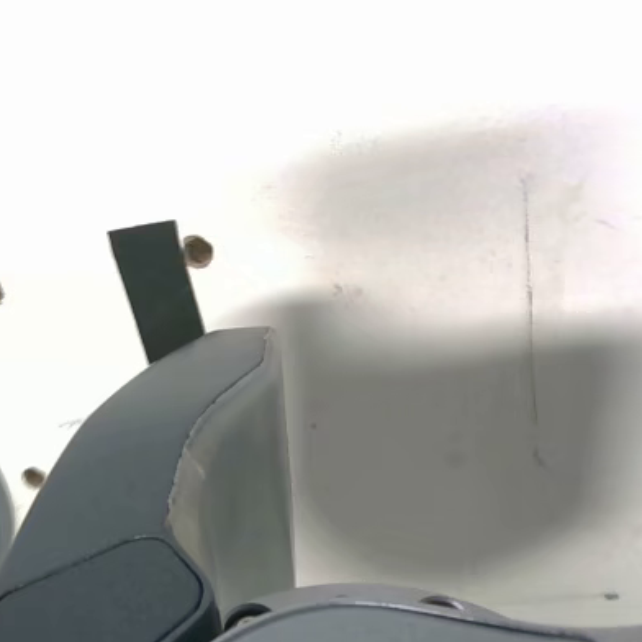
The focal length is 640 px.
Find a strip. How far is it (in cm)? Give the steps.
Position in the image: (158, 292)
Endpoints: (127, 298), (191, 281)
Size in pixels = √((191 − 127)² + (298 − 281)²) = 66 px
Actual size ≈ 2.0 cm
Distance = focal length × actual size ÷ size in pixels = 640 × 2.0 ÷ 66 = 19.4 cm
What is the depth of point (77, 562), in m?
0.075
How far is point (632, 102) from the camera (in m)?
0.151
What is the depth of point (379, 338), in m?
0.185
